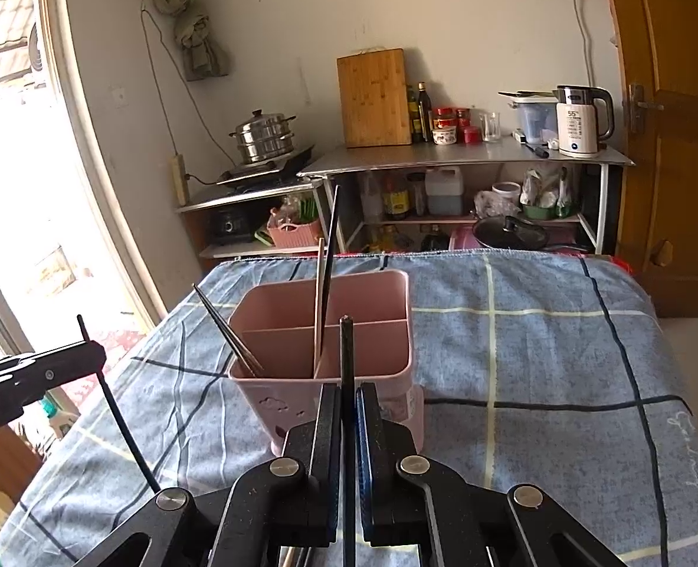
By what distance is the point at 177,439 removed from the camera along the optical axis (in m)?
0.354

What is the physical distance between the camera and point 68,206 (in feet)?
8.249

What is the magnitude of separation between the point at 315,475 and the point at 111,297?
3.048m

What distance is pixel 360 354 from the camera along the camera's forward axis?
291mm

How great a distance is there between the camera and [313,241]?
4.702 feet

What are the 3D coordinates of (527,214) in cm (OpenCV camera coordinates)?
(74.3, -29.5, 136.7)

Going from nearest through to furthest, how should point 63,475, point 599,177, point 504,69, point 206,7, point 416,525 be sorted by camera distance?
point 416,525 → point 63,475 → point 599,177 → point 504,69 → point 206,7

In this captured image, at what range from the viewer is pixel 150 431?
14.60 inches

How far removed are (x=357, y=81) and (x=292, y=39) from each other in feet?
1.329

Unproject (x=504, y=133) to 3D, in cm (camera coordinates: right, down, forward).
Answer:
(66.7, -65.3, 137.3)

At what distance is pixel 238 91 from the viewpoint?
1.630 meters

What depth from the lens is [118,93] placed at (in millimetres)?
1140

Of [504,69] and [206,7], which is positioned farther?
[206,7]

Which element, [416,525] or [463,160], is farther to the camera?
[463,160]

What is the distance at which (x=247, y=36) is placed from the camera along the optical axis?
1.459 m

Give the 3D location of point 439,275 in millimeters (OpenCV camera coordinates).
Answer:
(136, -13, 536)

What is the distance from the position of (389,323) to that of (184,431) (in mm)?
276

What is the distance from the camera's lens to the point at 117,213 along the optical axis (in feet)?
4.182

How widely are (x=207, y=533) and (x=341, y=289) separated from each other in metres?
0.266

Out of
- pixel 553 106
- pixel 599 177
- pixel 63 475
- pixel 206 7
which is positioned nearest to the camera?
pixel 63 475

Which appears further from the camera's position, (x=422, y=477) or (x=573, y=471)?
(x=573, y=471)

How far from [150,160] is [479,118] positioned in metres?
1.432

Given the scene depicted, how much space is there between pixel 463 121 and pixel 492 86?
8.44 inches
